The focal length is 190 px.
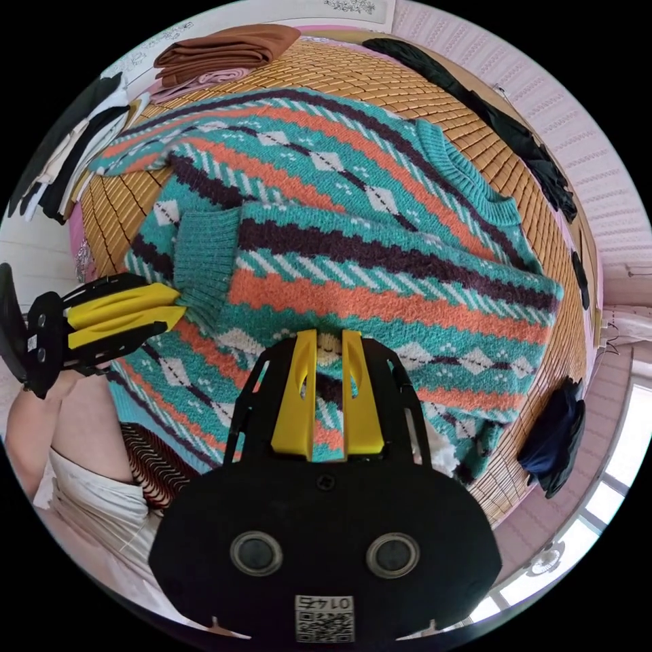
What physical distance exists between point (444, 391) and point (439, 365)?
0.030 meters

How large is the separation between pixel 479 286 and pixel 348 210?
0.182 m

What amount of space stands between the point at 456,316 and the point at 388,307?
0.282ft

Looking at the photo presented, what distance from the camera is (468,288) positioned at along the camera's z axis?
0.603 feet

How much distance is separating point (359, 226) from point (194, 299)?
0.601 ft

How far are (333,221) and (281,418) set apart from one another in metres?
0.175

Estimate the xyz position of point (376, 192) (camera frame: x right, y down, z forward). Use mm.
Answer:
(59, -162, 183)

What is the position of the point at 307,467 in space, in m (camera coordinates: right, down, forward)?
(-0.005, 0.040, 0.047)

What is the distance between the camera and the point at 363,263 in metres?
0.176

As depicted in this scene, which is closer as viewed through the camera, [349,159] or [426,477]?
[426,477]

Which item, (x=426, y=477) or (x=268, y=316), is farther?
(x=268, y=316)

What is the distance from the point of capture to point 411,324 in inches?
7.17

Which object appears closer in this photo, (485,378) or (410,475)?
(410,475)

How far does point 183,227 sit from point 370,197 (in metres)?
0.213

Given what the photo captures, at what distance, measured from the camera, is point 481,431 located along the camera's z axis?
0.676 ft

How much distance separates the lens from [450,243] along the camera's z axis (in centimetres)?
19.8

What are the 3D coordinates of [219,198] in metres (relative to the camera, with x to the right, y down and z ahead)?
(-0.118, -0.147, 0.161)

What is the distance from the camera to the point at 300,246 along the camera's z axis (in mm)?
168

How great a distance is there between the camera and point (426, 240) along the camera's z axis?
0.598ft

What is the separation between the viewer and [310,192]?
0.574ft
